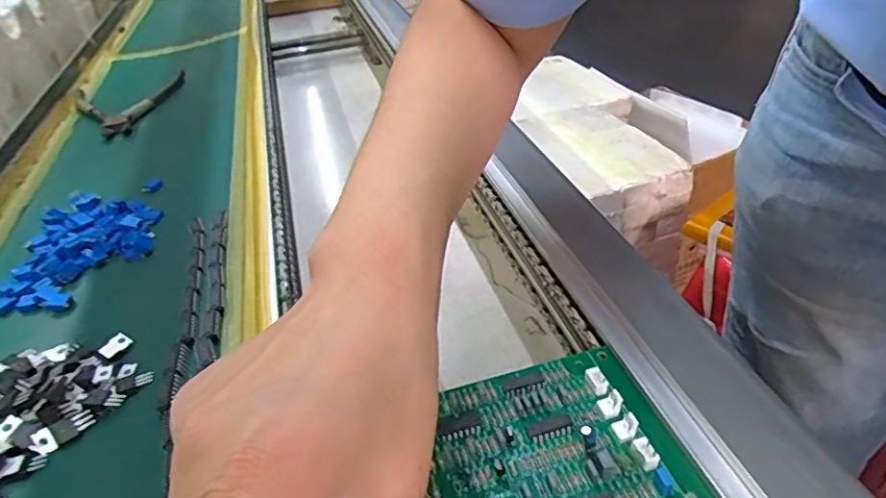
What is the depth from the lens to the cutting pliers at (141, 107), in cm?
56.2
